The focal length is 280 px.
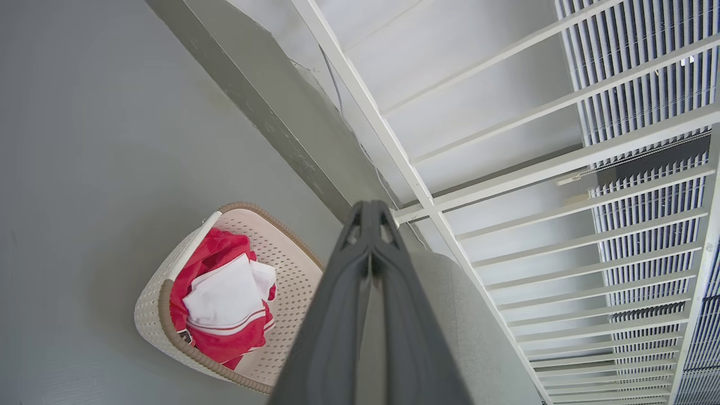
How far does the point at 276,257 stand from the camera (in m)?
0.534

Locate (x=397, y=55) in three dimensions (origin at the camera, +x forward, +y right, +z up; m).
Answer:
(0.790, 0.112, 0.399)

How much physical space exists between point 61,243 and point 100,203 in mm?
72

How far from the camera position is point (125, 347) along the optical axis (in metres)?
0.352

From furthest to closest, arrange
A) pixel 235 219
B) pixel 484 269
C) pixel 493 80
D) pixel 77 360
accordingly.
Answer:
pixel 484 269
pixel 493 80
pixel 235 219
pixel 77 360

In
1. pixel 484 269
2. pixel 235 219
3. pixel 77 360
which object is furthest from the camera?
pixel 484 269

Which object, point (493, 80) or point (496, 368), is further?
point (493, 80)

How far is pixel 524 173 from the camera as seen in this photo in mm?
828

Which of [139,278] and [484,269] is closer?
[139,278]

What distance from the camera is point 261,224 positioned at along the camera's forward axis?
47.6 centimetres

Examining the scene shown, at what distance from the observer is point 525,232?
42.44 inches

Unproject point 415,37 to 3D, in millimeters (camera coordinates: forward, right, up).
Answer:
(752, 157, 433)

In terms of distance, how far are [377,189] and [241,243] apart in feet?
2.119

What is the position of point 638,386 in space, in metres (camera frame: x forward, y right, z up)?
(1.370, 1.530, -1.055)

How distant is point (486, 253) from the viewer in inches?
46.06

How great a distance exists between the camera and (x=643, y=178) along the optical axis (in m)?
0.836

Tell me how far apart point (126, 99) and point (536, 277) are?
1452 millimetres

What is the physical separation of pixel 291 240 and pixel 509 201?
3.019ft

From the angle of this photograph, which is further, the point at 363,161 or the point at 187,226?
the point at 363,161

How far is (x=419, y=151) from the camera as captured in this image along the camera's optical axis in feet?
3.105

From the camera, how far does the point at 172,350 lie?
31.8 centimetres

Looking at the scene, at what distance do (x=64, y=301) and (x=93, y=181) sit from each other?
0.168 m

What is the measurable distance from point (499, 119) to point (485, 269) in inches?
26.81
